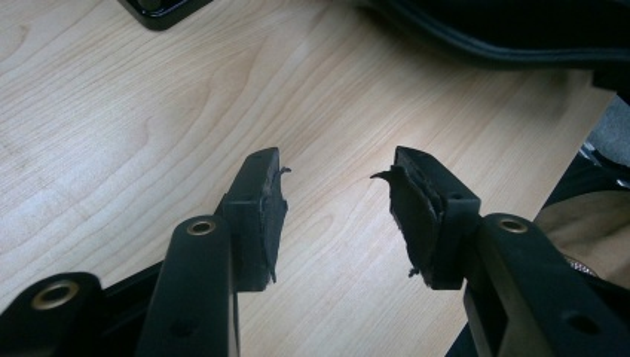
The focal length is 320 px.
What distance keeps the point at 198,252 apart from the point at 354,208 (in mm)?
175

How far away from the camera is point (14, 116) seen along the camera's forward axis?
7.61 inches

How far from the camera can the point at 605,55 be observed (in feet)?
0.698

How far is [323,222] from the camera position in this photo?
22.6 cm

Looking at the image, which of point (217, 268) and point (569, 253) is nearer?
point (217, 268)

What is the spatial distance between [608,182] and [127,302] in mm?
511

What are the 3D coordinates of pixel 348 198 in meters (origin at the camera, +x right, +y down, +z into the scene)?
(0.024, 0.014, 0.235)

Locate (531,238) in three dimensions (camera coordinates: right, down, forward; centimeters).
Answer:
(4.7, 1.3, 6.9)

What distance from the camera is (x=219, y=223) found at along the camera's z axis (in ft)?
0.254

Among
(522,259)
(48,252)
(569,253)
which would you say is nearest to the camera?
(522,259)

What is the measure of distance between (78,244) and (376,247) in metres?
0.188

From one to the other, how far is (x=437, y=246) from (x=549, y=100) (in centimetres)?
31.7

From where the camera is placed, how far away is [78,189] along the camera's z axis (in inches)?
7.59

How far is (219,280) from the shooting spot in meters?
0.060

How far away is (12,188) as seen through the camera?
0.185m

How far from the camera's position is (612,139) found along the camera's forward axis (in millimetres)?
1211

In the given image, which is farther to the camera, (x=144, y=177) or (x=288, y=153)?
(x=288, y=153)

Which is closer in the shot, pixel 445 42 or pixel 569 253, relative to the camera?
pixel 445 42

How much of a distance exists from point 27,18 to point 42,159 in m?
0.096

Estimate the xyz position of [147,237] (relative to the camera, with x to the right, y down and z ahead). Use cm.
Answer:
(-10.2, 3.6, 19.7)

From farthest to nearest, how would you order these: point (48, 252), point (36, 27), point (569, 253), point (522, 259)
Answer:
point (569, 253) > point (36, 27) > point (48, 252) > point (522, 259)

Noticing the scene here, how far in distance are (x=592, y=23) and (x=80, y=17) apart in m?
0.339

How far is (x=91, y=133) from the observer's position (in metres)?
0.202
